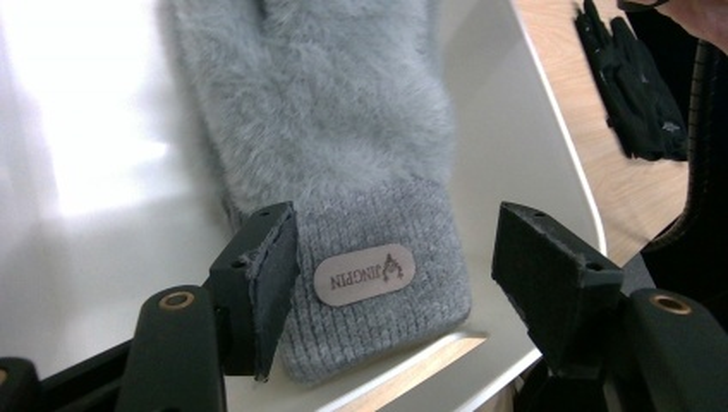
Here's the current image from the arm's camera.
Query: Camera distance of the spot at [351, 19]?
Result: Roughly 0.153 meters from the viewpoint.
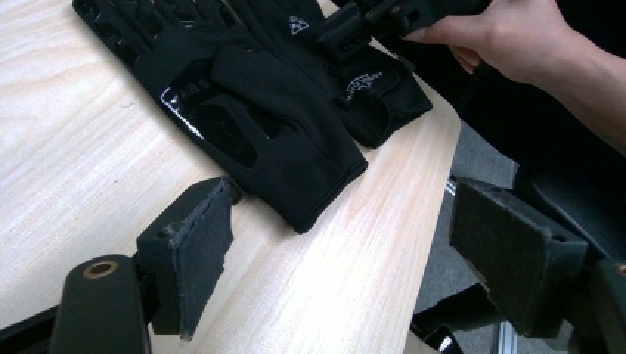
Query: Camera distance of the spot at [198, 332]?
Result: Roughly 0.146 meters from the viewpoint.
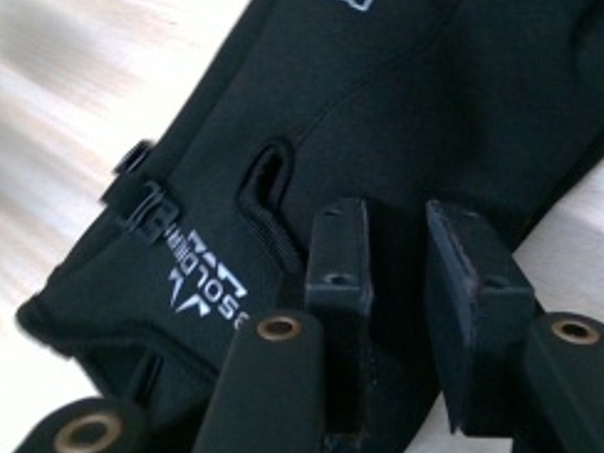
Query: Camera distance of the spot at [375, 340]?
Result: Roughly 0.100 meters from the viewpoint.
